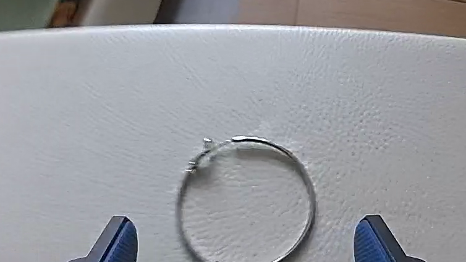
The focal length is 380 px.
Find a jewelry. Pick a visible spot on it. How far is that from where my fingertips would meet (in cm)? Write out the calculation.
Where the fingertips would meet: at (246, 229), depth ≈ 12.9 cm
Jewelry: at (212, 149), depth ≈ 14.8 cm
Forward = object depth − fingertip depth = 14.8 − 12.9 = 1.9 cm
Right of the fingertips ≈ -1.3 cm
Down from the fingertips ≈ -2.7 cm
Straight-line distance = √(forward² + right² + down²) = √(1.9² + (-1.3)² + (-2.7)²) = 3.5 cm
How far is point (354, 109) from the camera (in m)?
0.15
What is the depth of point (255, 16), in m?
0.77
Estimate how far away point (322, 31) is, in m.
0.17
